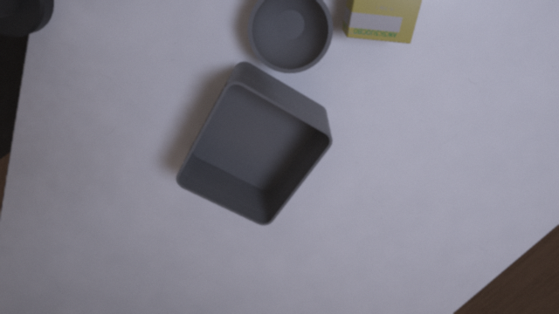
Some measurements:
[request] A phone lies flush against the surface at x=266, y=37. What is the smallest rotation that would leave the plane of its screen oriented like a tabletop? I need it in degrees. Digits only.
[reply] 49
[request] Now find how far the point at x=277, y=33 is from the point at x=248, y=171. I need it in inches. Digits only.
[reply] 7.1
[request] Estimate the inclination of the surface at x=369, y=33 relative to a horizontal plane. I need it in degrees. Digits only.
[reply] 0
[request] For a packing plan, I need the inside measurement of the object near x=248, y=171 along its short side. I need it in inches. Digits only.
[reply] 4.7
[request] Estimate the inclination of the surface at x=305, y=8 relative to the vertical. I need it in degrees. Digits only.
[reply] 45
